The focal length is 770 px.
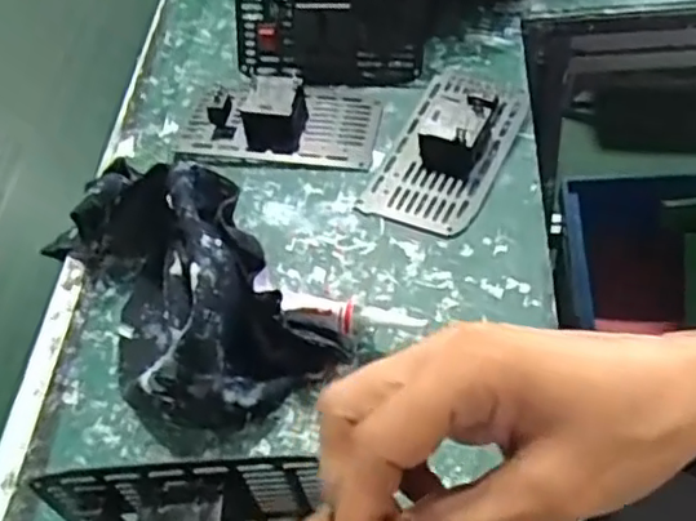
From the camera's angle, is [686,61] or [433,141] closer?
[433,141]

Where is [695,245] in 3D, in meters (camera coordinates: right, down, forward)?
(0.472, -0.020, 1.021)

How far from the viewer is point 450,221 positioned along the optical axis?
0.454 m

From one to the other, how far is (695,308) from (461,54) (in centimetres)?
67.5

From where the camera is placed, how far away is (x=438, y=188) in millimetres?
467

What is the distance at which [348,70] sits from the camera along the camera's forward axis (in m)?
0.544

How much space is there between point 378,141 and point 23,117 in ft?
7.160

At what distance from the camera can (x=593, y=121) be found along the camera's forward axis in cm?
140.5

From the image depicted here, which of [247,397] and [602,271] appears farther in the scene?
[602,271]

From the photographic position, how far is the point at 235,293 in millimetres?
381

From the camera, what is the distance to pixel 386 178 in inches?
18.90

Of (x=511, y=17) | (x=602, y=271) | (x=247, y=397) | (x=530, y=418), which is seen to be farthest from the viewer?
(x=602, y=271)

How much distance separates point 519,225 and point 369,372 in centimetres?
22.6

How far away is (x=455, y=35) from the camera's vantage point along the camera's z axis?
0.562 meters

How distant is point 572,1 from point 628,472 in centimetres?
43.7

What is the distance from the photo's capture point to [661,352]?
0.244 meters

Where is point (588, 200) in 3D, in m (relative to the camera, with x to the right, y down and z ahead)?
(0.340, -0.085, 1.070)

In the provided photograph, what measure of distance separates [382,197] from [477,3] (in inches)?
7.92

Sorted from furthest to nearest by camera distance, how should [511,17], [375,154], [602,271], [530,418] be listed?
[602,271], [511,17], [375,154], [530,418]

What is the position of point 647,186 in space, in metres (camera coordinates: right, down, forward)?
(0.431, -0.107, 1.084)

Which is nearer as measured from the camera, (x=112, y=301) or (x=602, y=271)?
(x=112, y=301)

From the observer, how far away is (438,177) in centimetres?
47.3

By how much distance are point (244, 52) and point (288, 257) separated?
0.591ft
